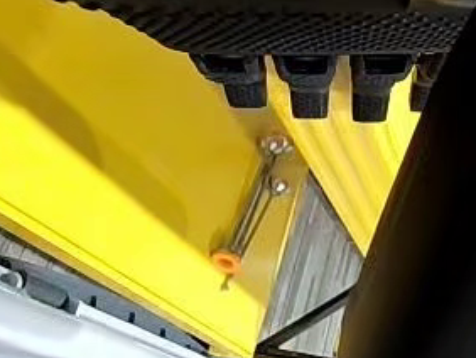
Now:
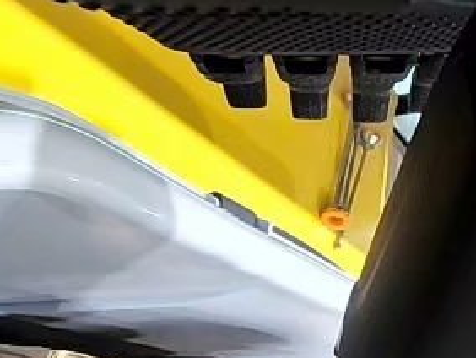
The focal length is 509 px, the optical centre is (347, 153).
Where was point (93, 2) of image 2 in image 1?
on the gripper
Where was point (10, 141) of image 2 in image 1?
out of view
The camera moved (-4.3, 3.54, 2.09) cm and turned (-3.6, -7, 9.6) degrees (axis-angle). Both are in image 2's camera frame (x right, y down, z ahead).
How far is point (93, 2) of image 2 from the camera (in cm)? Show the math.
Same point in image 1: it moves with the camera, so can't triangulate
Depth by eye ≈ 6.7 cm
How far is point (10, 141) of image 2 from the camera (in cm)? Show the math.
Same point in image 1: out of view, so can't triangulate
Depth by eye ≈ 11.5 cm
